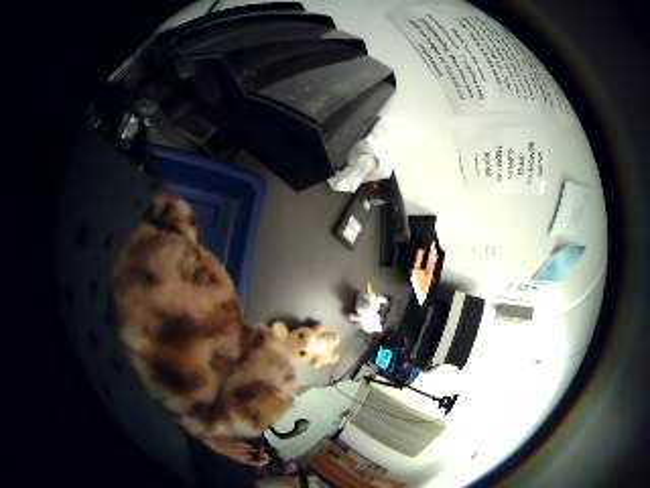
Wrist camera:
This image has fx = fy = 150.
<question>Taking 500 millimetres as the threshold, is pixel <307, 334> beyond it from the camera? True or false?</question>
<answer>False</answer>
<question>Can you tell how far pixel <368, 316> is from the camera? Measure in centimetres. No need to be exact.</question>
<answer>About 36 centimetres.</answer>
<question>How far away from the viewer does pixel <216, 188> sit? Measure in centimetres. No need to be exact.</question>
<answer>Roughly 20 centimetres.</answer>
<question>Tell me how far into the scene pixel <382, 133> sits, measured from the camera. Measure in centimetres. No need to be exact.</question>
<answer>Looks like 33 centimetres.</answer>
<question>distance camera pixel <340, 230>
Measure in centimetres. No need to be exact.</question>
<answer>Depth: 36 centimetres.</answer>
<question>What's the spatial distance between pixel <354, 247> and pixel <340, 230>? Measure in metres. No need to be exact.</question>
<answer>0.06 metres or so.</answer>
